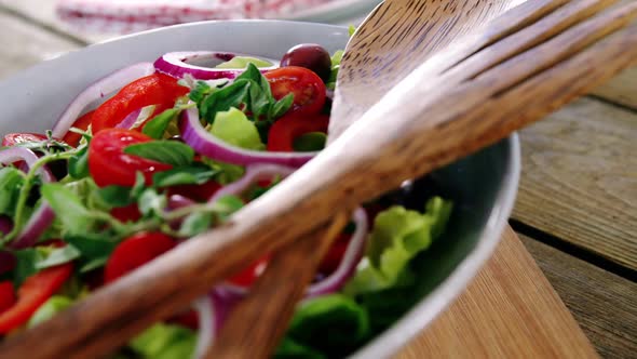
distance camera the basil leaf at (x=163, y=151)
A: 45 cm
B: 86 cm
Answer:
A: 45 cm
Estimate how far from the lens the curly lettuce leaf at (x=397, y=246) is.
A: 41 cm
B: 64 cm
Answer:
A: 41 cm
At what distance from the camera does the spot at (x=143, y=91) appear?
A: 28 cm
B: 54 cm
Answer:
B: 54 cm
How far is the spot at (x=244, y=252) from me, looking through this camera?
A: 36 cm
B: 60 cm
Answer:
A: 36 cm
